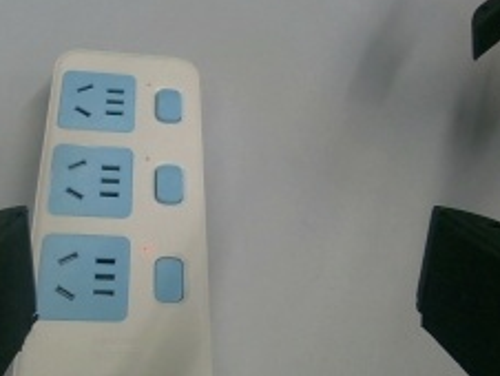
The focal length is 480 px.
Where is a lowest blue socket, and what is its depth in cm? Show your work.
Pixel: (85, 277)
Endpoints: (82, 235), (82, 319)
Apparent size = 319 - 235 = 84 px
True size ~ 3.3 cm
Depth = focal length * true size / apparent size = 480 * 3.3 / 84 = 18.9 cm
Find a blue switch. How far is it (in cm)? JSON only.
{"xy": [171, 277], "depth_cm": 18.7}
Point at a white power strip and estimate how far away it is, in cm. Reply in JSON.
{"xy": [116, 233], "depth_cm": 19.2}
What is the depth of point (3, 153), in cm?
23.3
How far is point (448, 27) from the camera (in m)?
0.319
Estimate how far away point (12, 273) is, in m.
0.087
